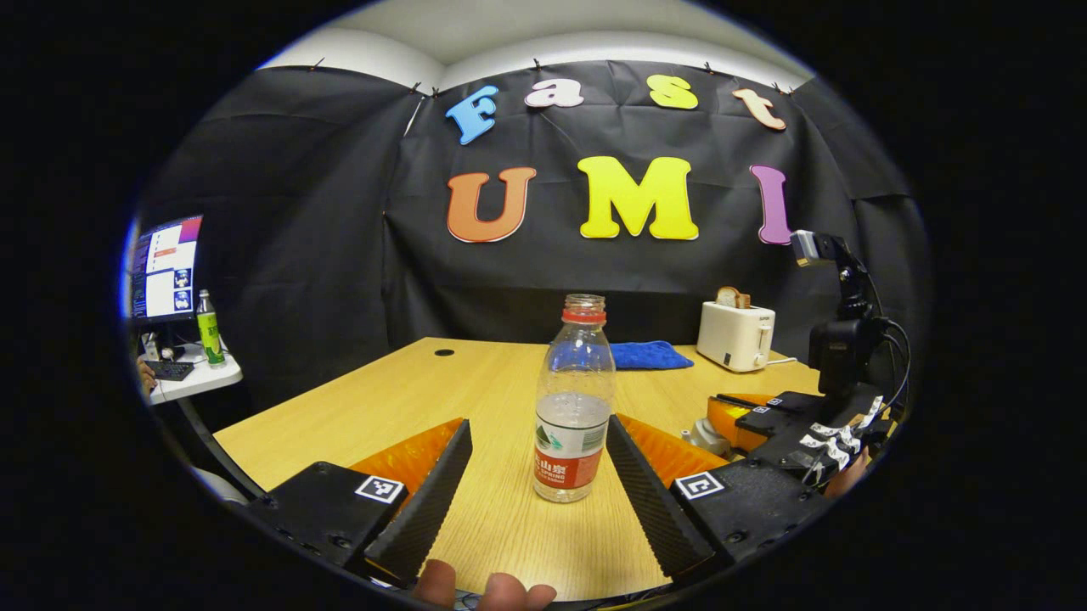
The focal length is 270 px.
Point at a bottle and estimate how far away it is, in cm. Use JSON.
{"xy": [575, 387], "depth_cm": 17.0}
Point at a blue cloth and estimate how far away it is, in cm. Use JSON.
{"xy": [650, 355], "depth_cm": 60.5}
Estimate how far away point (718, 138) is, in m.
0.596
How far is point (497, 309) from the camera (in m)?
0.786
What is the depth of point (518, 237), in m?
0.751
